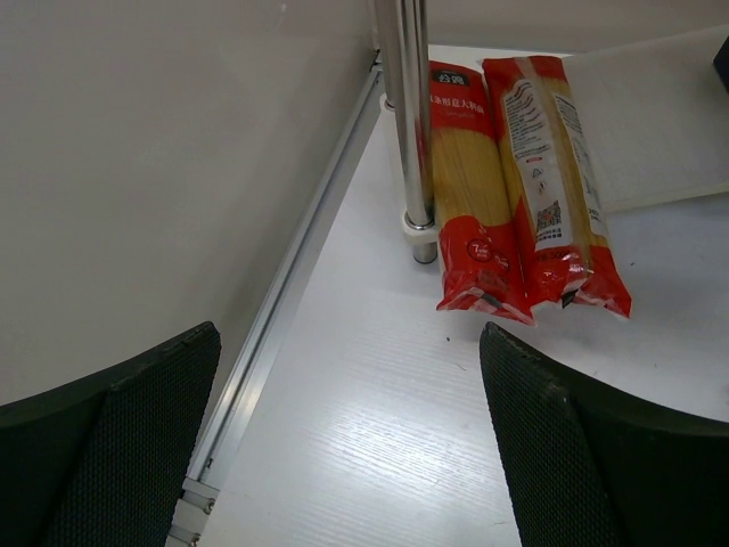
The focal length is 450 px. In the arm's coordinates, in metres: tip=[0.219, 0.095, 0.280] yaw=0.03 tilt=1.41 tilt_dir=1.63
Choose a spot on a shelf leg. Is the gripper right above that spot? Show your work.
Shelf leg: pixel (409, 114)
Where the gripper would land: (404, 455)
Error right in the picture: about 0.024 m
Error up in the picture: about 0.183 m
Picture right, in the arm's axes = (cos(yaw), sin(yaw)) = (cos(0.03), sin(0.03)) = (1.000, 0.030)
Picture up, in the arm's axes = (-sin(yaw), cos(yaw)) = (-0.030, 1.000)
Move = error right * picture right + error up * picture up = 0.024 * (1.000, 0.030) + 0.183 * (-0.030, 1.000) = (0.019, 0.184) m
Target = tip + move = (0.219, 0.095) + (0.019, 0.184) = (0.238, 0.279) m
Length of the move = sqrt(0.019^2 + 0.184^2) = 0.185 m
Lined up (within 0.02 m)? 0.185 >= 0.02, so no
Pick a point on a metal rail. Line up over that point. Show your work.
Metal rail: pixel (279, 290)
Where the gripper would land: (404, 455)
Error right in the picture: about -0.136 m
Error up in the picture: about 0.179 m
Picture right, in the arm's axes = (cos(yaw), sin(yaw)) = (cos(0.03), sin(0.03)) = (1.000, 0.030)
Picture up, in the arm's axes = (-sin(yaw), cos(yaw)) = (-0.030, 1.000)
Move = error right * picture right + error up * picture up = -0.136 * (1.000, 0.030) + 0.179 * (-0.030, 1.000) = (-0.141, 0.175) m
Target = tip + move = (0.219, 0.095) + (-0.141, 0.175) = (0.078, 0.270) m
Length of the move = sqrt((-0.141)^2 + 0.175^2) = 0.225 m
Lined up before moving (within 0.02 m)? 0.225 >= 0.02, so no
